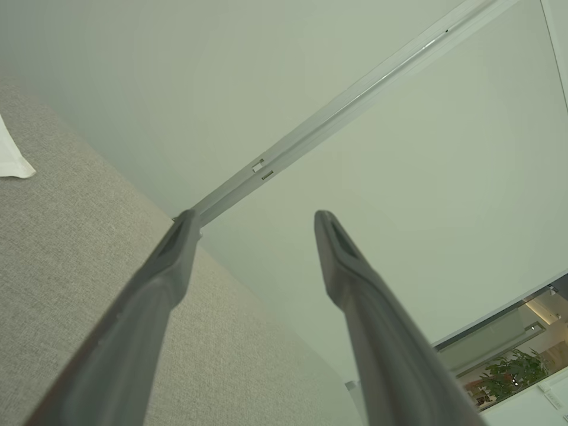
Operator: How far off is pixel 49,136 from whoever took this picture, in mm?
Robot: 288 mm or so.
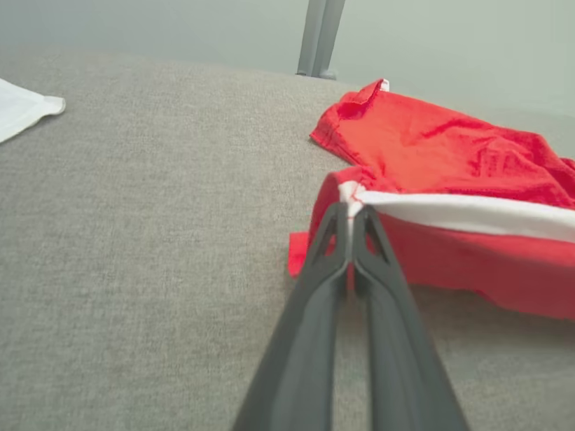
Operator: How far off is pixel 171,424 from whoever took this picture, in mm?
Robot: 161 mm or so.
